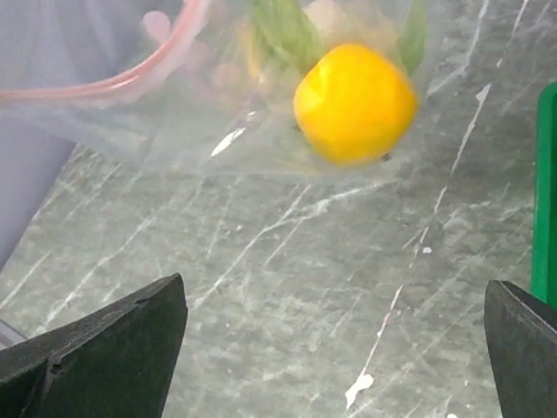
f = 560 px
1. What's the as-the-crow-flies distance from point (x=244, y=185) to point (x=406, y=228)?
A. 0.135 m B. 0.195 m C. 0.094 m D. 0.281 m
B
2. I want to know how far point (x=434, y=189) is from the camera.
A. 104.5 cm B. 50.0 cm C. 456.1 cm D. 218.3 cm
B
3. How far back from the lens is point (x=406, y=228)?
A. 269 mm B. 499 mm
B
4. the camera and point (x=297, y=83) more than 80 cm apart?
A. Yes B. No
B
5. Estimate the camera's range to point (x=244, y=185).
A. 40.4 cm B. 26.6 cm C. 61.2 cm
C
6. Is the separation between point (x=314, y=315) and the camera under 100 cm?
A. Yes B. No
A
